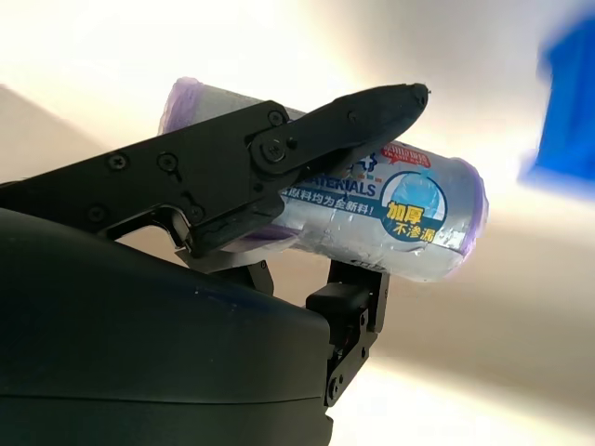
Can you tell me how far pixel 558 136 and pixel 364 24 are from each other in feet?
0.437

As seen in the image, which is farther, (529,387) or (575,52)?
(529,387)

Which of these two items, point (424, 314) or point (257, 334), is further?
point (424, 314)

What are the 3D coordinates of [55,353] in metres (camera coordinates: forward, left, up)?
(0.047, 0.033, -0.017)

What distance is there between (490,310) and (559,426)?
0.480ft

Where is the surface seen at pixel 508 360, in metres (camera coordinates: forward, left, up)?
(0.467, -0.262, -0.176)

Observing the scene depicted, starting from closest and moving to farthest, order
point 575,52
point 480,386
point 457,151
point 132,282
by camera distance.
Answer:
point 132,282 → point 575,52 → point 457,151 → point 480,386

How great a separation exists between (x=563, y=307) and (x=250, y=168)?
1.684 feet

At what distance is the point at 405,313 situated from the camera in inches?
20.46

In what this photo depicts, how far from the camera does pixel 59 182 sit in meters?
0.064

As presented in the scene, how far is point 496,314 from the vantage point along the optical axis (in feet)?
1.570

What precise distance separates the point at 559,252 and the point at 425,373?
9.03 inches

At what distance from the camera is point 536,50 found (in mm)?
213

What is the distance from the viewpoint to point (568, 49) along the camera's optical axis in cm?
18.6

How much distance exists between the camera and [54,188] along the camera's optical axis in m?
0.064

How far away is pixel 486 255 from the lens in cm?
48.7

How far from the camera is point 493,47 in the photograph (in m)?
0.221

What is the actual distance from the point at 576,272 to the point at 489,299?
105mm

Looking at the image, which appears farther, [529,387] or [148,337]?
[529,387]

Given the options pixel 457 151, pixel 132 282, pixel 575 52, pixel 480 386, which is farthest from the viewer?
pixel 480 386

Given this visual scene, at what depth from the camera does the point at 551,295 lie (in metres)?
0.457

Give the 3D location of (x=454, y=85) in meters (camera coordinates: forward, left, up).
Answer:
(0.258, -0.106, 0.099)

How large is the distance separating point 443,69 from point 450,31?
0.104 feet
